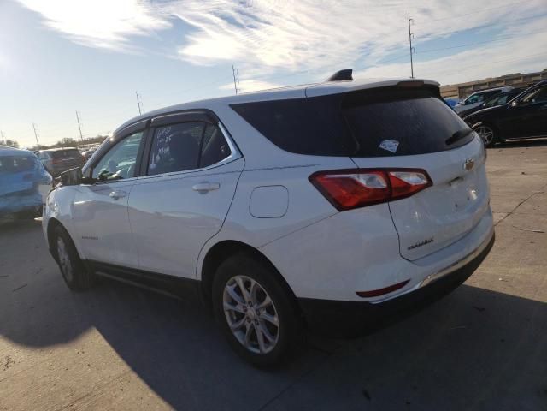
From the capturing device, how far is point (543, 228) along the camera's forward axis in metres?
5.01

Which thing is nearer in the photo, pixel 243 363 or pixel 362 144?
pixel 362 144

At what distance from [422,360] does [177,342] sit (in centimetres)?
185

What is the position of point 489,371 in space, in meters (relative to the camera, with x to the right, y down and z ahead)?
(1.29, 0.99, 2.68)

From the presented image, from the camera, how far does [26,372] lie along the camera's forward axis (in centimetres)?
340

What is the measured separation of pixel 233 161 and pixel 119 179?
1.54 m

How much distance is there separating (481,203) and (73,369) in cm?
318

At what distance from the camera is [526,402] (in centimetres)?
237

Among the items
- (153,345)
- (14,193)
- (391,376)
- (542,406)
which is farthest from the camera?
(14,193)

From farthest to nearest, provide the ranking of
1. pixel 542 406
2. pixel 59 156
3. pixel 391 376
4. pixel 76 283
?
1. pixel 59 156
2. pixel 76 283
3. pixel 391 376
4. pixel 542 406

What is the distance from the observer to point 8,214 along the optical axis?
9.22 meters

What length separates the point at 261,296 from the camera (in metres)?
2.86

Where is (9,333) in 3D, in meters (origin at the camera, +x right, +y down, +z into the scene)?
(-2.45, 1.19, 4.15)

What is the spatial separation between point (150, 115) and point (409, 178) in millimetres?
2331

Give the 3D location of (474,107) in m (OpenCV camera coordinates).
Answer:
(7.40, -3.60, 16.42)

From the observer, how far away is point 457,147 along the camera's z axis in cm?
282

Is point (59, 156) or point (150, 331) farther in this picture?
point (59, 156)

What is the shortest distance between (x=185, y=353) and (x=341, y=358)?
1179 millimetres

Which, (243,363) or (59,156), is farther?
(59,156)

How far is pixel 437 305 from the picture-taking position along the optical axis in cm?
357

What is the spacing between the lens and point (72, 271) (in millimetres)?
4914

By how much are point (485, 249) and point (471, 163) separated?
58 cm

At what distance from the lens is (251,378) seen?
116 inches
